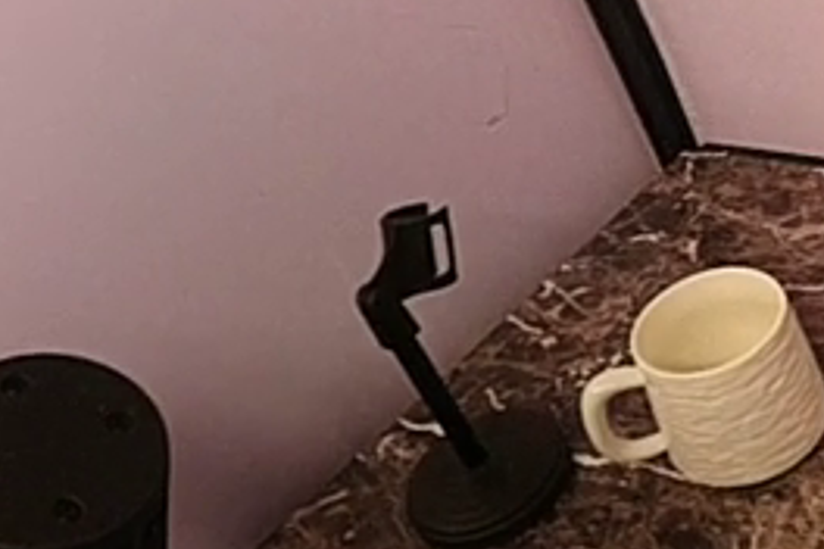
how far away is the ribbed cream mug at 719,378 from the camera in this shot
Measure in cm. 53.0 cm
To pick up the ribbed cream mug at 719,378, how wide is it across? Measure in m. 0.136 m
